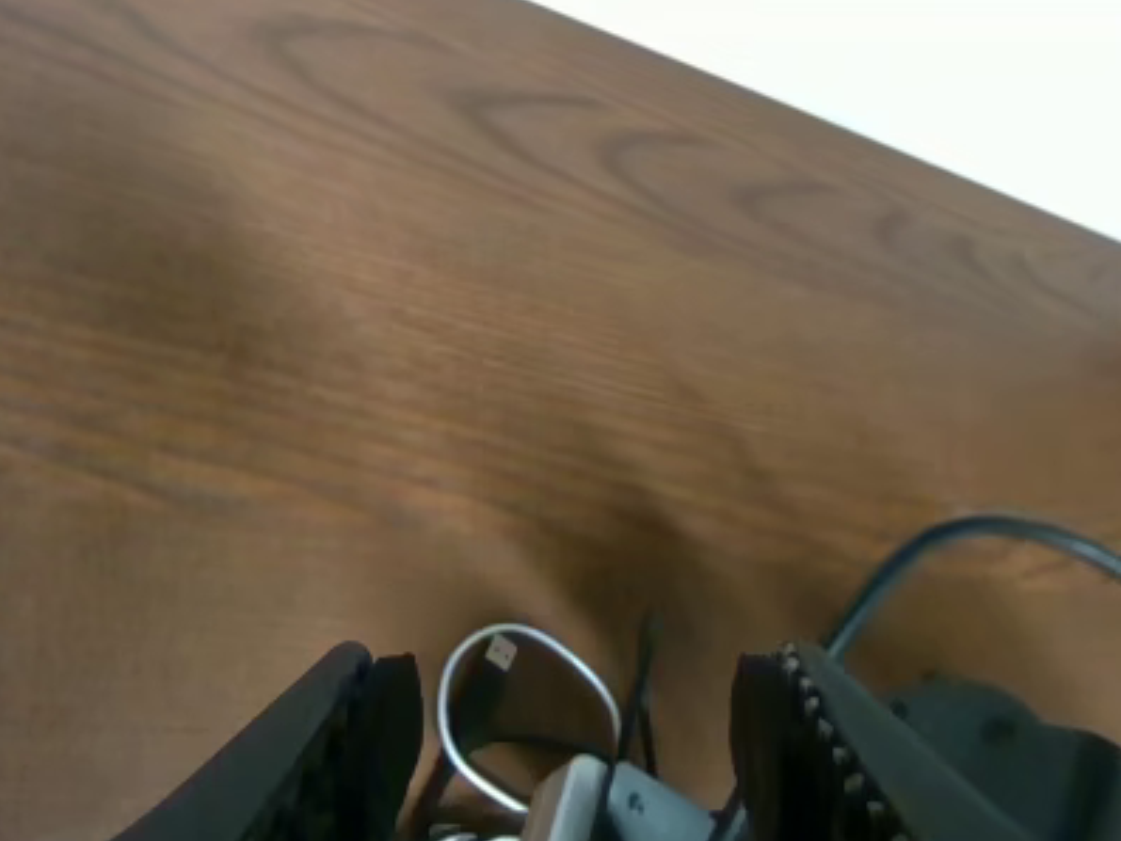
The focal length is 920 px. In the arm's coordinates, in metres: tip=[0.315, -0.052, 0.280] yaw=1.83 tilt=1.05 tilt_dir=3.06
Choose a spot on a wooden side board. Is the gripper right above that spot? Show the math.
Wooden side board: pixel (275, 311)
Where the gripper would land: (148, 815)
Gap right in the image ~ 0.008 m
Gap up in the image ~ 0.204 m
Image right, in the arm's axes = (cos(yaw), sin(yaw)) = (cos(1.83), sin(1.83)) = (-0.256, 0.967)
Image up, in the arm's axes = (-sin(yaw), cos(yaw)) = (-0.967, -0.256)
Move = gap right * image right + gap up * image up = 0.008 * (-0.256, 0.967) + 0.204 * (-0.967, -0.256) = (-0.199, -0.044) m
New position = tip + move = (0.315, -0.052) + (-0.199, -0.044) = (0.116, -0.096) m
Length of the move = sqrt((-0.199)**2 + (-0.044)**2) = 0.204 m
Lined up (within 0.02 m)? 0.204 >= 0.02, so no
